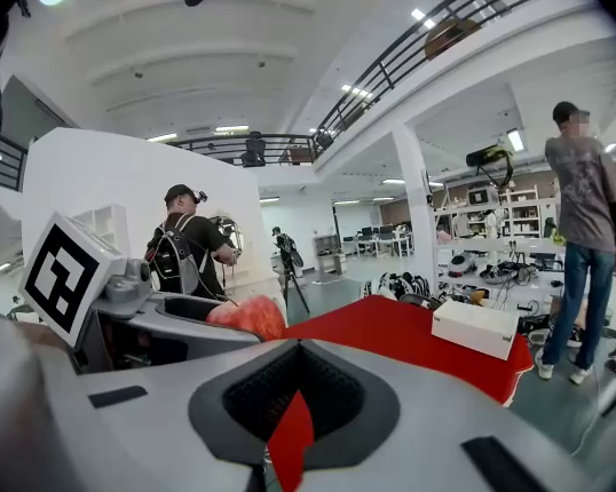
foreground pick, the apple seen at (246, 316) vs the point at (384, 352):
The apple seen at (246, 316).
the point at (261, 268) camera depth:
2107 mm.
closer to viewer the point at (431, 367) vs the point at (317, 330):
The point at (431, 367).
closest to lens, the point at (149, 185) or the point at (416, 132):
The point at (149, 185).
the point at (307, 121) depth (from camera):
5780 mm.
